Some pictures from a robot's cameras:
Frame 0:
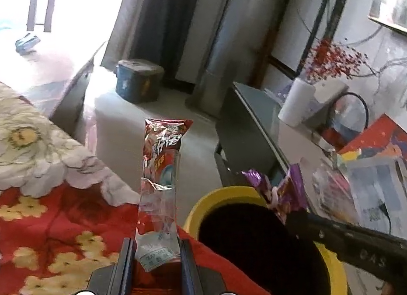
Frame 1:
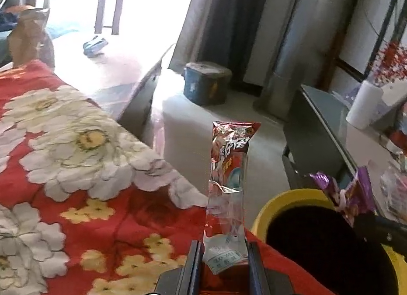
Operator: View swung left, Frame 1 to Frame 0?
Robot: no
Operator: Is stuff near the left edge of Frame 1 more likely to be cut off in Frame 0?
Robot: yes
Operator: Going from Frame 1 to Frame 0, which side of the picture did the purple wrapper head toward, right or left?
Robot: left
